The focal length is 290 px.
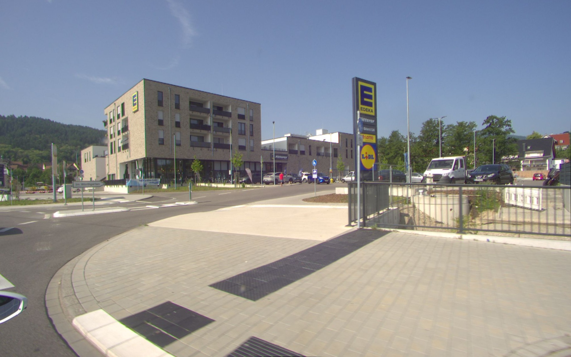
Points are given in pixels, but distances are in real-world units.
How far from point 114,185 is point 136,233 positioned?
46783mm

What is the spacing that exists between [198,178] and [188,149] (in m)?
10.1

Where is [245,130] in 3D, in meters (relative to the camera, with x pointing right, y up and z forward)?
(-8.34, 10.69, 60.87)

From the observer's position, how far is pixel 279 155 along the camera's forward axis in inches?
2650

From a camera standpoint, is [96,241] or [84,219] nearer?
[96,241]

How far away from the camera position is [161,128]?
1923 inches

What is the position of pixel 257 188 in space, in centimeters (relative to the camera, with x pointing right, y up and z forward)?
(-333, -54, 3469)

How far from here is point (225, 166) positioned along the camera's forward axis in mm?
59606

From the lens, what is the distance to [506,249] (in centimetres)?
628

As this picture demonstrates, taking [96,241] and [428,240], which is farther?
[96,241]

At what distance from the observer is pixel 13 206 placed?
2477cm

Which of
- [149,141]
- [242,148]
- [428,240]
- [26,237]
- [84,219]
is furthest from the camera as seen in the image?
[242,148]

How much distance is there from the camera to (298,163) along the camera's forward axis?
71706mm

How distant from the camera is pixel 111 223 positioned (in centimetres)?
1262

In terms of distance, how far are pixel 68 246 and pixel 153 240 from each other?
7.15 ft

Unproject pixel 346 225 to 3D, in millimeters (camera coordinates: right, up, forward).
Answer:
(1897, -1272, 9196)

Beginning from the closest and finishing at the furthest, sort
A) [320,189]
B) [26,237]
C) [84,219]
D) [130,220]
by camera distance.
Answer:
[26,237] < [130,220] < [84,219] < [320,189]

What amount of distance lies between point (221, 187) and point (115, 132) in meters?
32.6

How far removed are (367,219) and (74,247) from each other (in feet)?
28.5

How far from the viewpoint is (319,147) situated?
7958 cm

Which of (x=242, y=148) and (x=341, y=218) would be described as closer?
(x=341, y=218)

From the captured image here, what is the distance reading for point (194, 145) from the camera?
5277cm

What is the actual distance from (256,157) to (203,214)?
162ft
